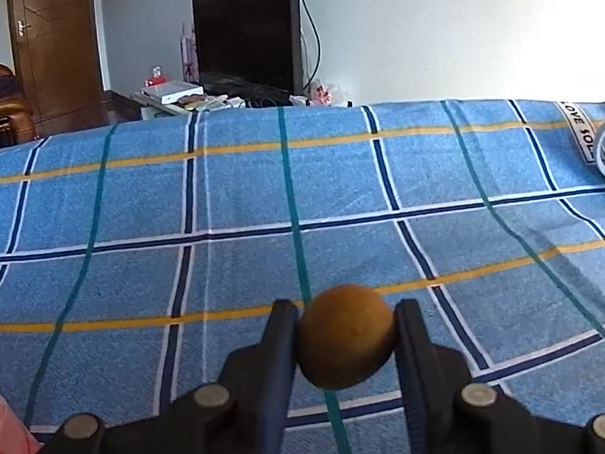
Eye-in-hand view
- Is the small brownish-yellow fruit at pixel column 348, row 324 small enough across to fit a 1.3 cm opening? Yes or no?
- no
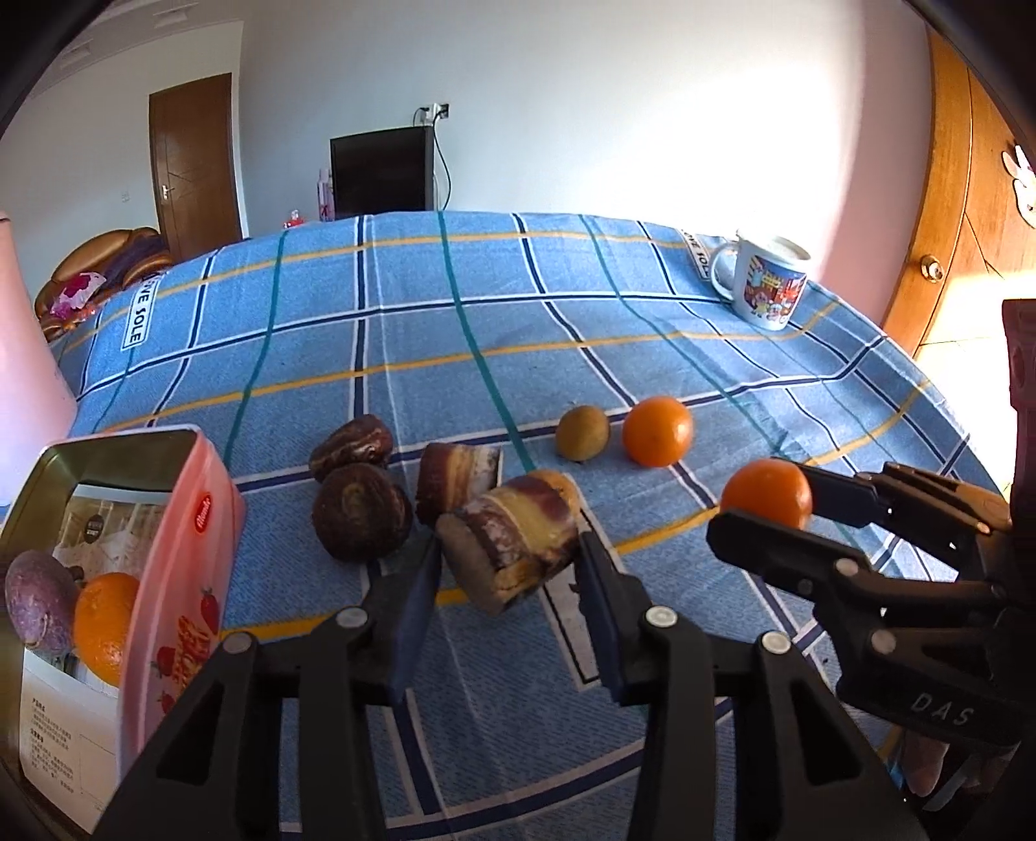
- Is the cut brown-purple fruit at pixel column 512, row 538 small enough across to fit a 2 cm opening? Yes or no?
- no
